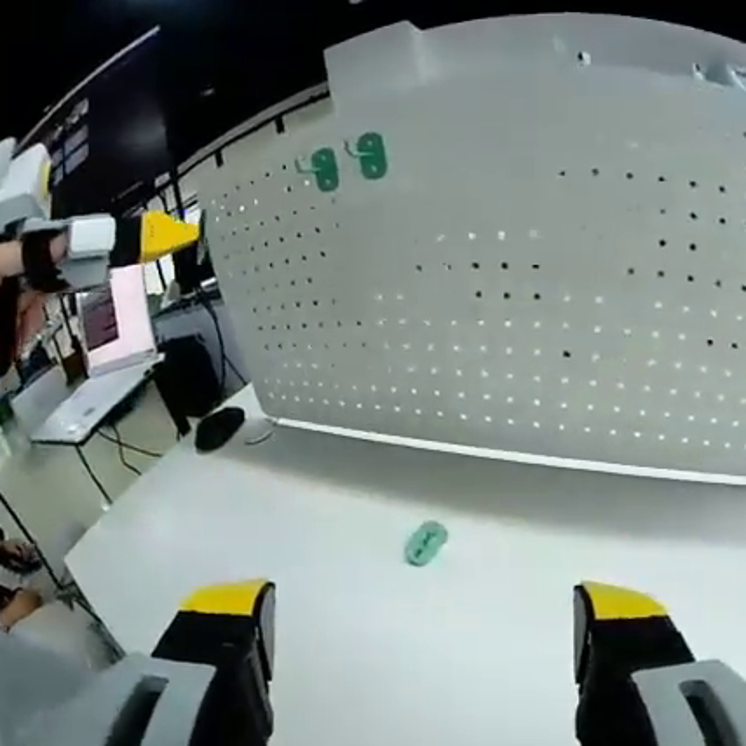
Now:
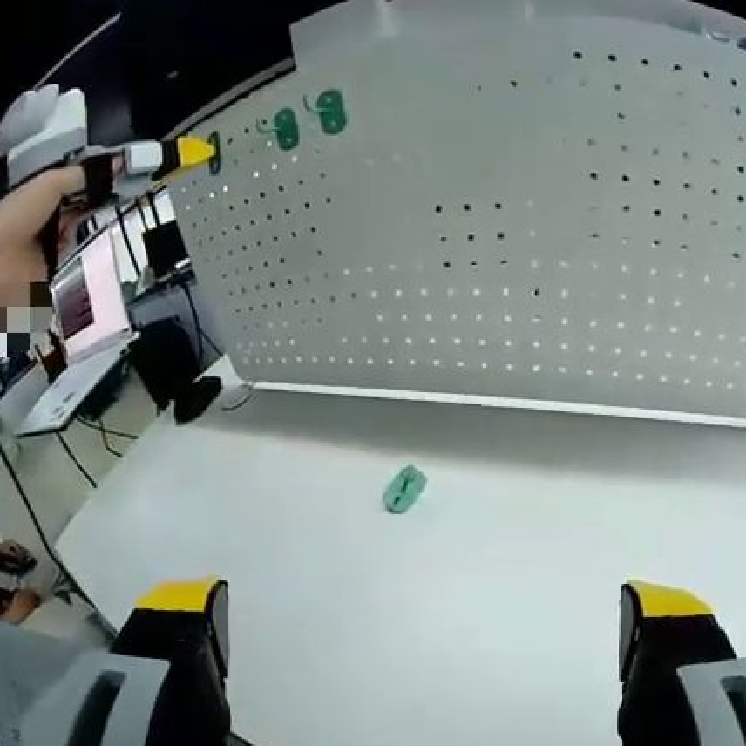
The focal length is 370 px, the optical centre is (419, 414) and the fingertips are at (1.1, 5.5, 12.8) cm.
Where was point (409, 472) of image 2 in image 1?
[432, 526]
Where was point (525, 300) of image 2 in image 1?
[556, 361]
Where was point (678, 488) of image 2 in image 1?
[690, 547]
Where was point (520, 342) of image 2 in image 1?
[547, 401]
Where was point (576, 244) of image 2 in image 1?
[604, 307]
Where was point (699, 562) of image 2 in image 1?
[704, 617]
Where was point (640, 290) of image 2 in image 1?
[664, 353]
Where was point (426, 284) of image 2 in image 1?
[458, 340]
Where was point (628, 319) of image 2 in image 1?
[653, 382]
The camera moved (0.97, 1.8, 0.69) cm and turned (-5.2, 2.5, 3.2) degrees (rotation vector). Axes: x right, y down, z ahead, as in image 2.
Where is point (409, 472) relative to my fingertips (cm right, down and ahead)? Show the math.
Match in image 1: (432, 526)
Lens distortion: too large to triangulate
Depth by eye: about 31.8 cm
Right of the camera = (x - centre x) * depth / focal length = (409 - 419) * 31.8 / 370 = -0.9 cm
Down from the camera = (y - centre y) * depth / focal length = (472 - 414) * 31.8 / 370 = 5.0 cm
From the fingertips = (right, down, depth) - fingertips = (-0.9, 5.0, 31.8) - (1.1, 5.5, 12.8) = (-2.0, -0.5, 19.0) cm
Between the fingers? no
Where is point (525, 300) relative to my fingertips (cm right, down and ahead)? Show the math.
Match in image 1: (556, 361)
Lens distortion: too large to triangulate
Depth by eye: about 30.2 cm
Right of the camera: about 9.2 cm
Down from the camera: about -10.0 cm
From the fingertips = (right, down, depth) - fingertips = (9.2, -10.0, 30.2) - (1.1, 5.5, 12.8) = (8.1, -15.5, 17.4) cm
Between the fingers? no
